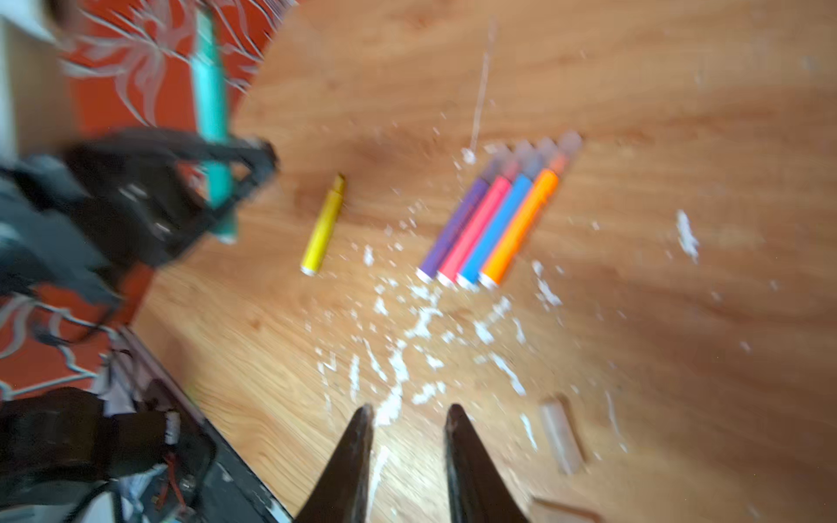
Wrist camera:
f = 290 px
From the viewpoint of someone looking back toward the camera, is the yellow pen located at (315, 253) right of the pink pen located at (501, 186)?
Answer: Yes.
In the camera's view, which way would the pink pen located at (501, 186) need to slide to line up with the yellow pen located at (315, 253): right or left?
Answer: Left.
